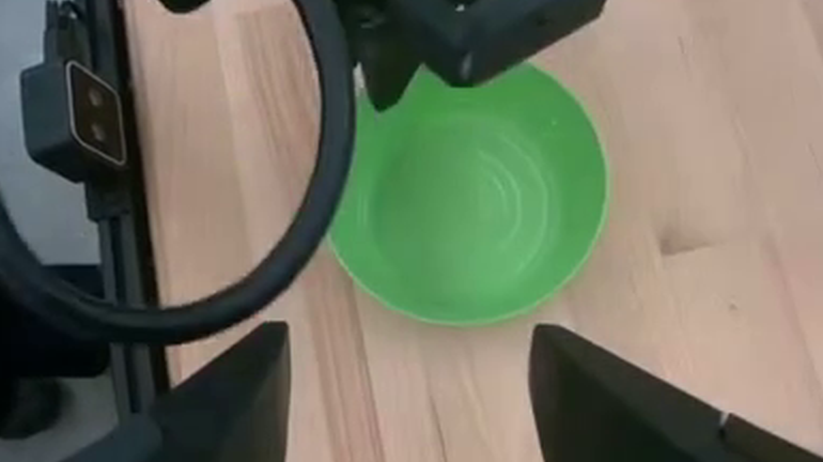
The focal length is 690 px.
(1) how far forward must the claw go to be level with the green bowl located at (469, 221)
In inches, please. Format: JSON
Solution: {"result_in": 9}
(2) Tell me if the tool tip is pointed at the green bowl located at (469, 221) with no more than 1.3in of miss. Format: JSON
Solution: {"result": false}
